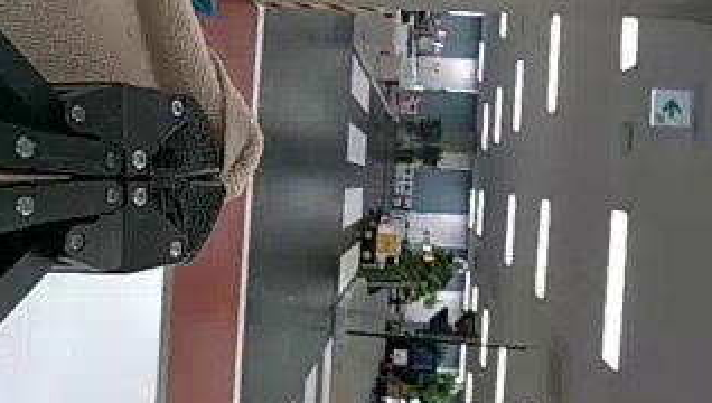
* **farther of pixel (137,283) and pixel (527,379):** pixel (527,379)
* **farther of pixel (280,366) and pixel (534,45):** pixel (534,45)
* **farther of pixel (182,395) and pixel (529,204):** pixel (529,204)
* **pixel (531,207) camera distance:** 7.13 meters
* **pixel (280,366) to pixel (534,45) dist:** 6.09 meters
